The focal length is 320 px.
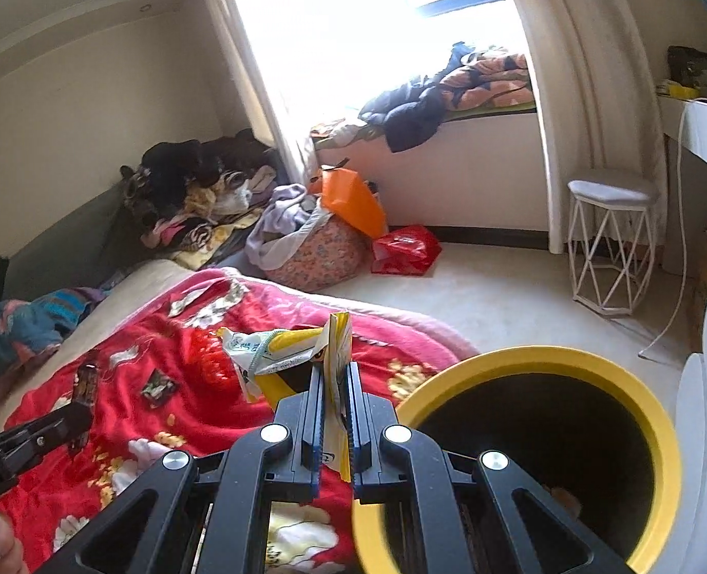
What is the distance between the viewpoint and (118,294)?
1.30 meters

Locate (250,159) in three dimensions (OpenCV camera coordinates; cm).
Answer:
(-65.7, -82.9, 184.5)

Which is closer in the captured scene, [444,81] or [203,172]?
[444,81]

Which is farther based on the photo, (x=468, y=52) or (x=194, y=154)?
(x=194, y=154)

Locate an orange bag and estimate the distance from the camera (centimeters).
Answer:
(352, 201), 158.7 centimeters

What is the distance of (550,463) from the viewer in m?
0.27

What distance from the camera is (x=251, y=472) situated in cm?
6.3

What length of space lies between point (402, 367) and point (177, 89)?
300.7 cm

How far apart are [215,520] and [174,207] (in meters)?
1.92

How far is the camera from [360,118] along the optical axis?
5.493 feet

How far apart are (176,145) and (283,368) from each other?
2032mm

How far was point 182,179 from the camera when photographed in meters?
1.61

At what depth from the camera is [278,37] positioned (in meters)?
1.58

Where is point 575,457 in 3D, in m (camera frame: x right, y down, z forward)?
(0.249, 0.184, 0.244)

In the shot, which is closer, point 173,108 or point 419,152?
point 419,152

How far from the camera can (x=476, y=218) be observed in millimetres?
1513

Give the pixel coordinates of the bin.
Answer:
(661, 419)

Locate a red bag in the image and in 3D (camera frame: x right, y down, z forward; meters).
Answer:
(404,250), at (0.254, -0.182, 1.554)

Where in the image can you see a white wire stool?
(612, 245)

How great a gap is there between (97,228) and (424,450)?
247.5 cm

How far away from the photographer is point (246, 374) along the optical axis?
14.8cm
